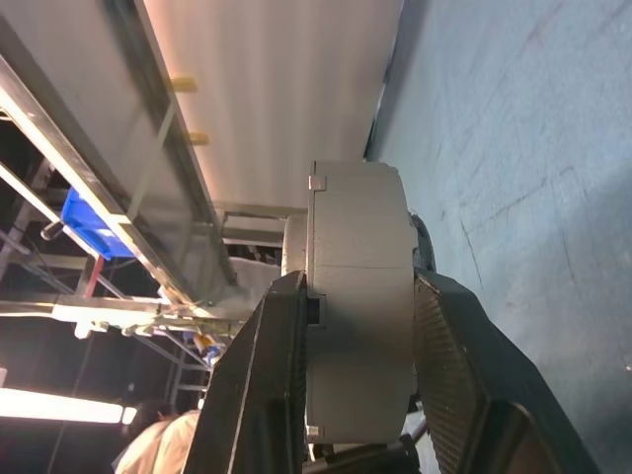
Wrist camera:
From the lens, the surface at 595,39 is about 168 millimetres away.
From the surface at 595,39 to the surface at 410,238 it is 150 millimetres.
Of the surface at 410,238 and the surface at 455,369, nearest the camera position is the surface at 455,369.
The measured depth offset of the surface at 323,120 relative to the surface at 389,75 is 119 millimetres.
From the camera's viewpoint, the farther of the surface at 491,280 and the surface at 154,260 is the surface at 154,260.
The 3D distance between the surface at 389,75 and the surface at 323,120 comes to 174 millimetres.
